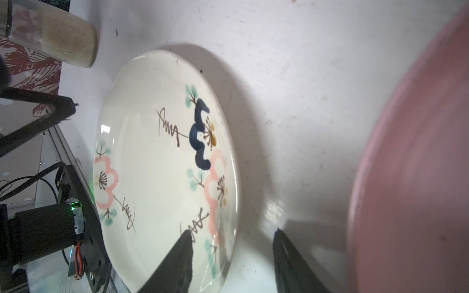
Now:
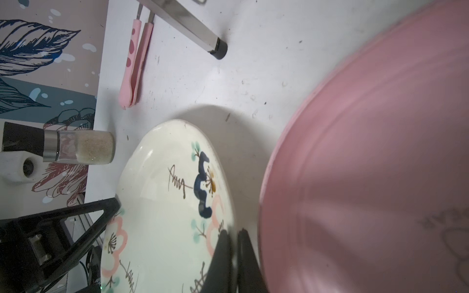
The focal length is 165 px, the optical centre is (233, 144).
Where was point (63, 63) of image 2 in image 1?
out of view
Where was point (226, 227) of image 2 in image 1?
moved
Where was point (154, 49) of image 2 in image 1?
out of view
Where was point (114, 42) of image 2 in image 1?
out of view
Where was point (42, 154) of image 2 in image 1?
out of view
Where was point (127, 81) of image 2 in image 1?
out of view
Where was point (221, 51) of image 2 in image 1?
out of view
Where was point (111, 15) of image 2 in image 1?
out of view
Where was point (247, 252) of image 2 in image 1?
on the gripper
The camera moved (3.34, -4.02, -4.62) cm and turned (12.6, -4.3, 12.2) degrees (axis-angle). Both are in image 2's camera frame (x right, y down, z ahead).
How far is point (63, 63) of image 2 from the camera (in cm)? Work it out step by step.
In image 1: out of view, so can't triangulate
Depth ~ 40.1 cm
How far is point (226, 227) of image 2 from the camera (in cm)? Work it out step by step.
In image 1: it moved, so can't triangulate
Depth ~ 8.9 cm
